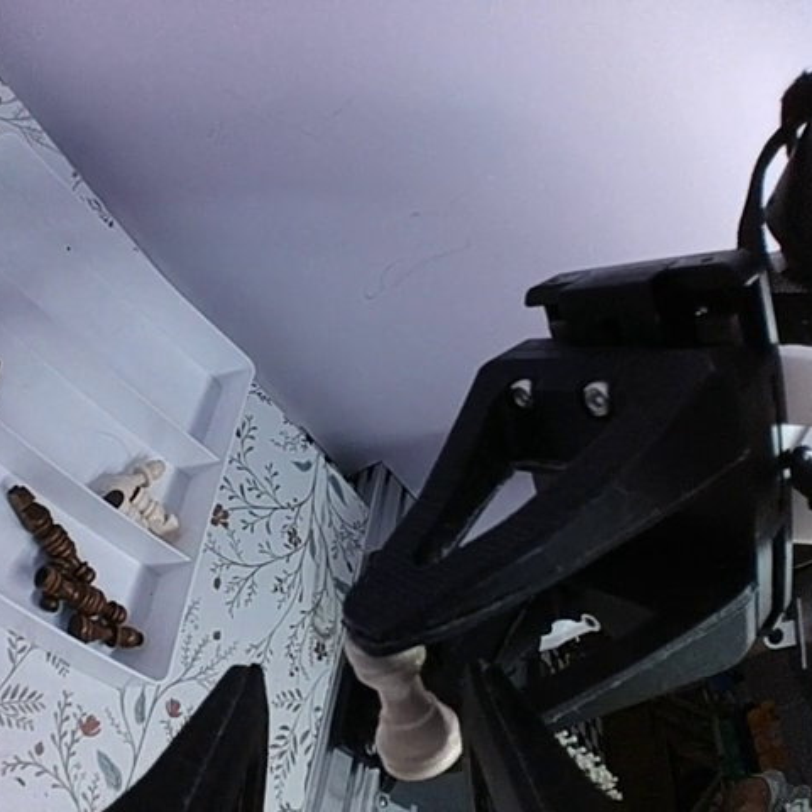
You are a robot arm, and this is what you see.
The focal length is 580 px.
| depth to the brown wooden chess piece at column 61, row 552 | 10.4 inches. |
